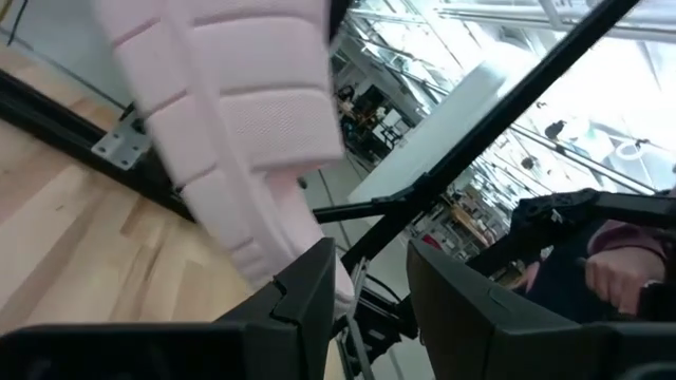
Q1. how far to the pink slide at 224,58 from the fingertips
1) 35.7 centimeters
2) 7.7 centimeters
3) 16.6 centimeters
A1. 2

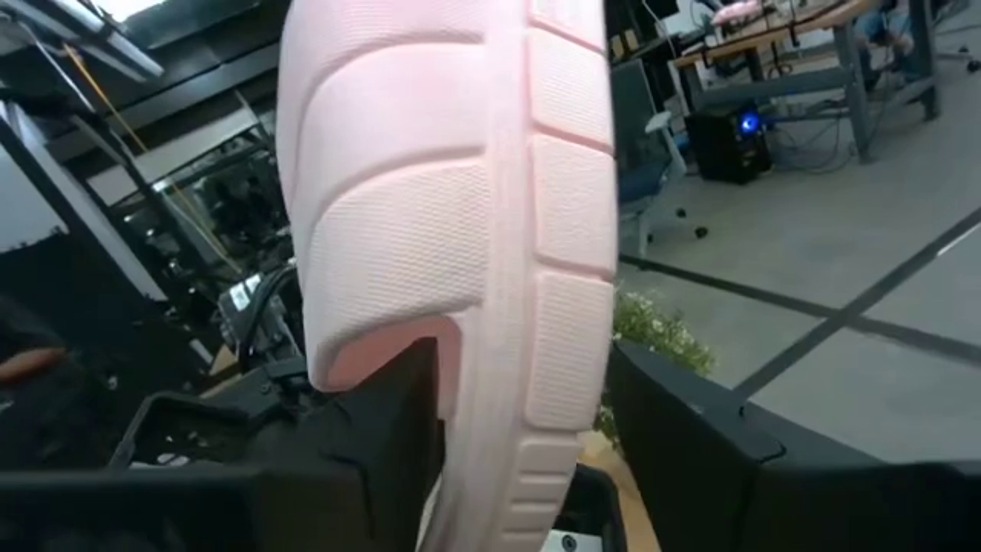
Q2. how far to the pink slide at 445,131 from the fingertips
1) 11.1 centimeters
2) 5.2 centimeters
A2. 2

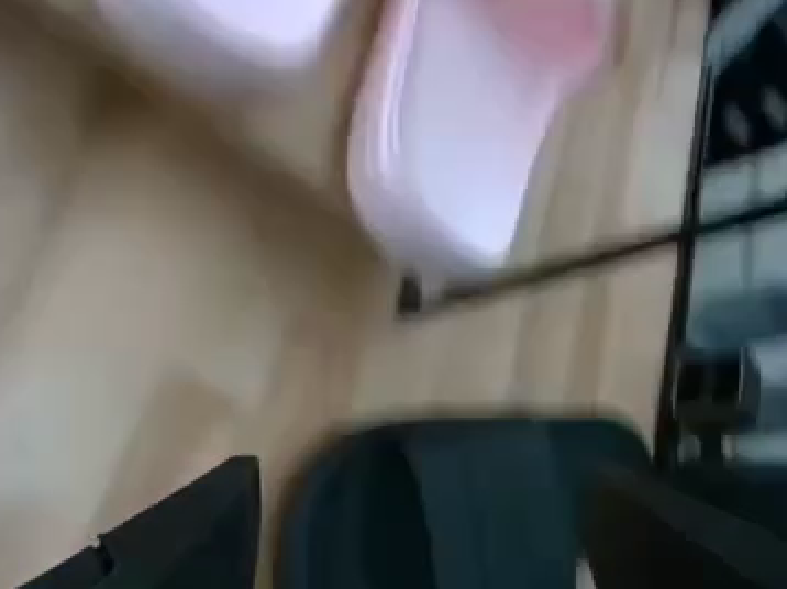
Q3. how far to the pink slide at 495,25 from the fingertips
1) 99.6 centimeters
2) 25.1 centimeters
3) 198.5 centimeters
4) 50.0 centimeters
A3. 2

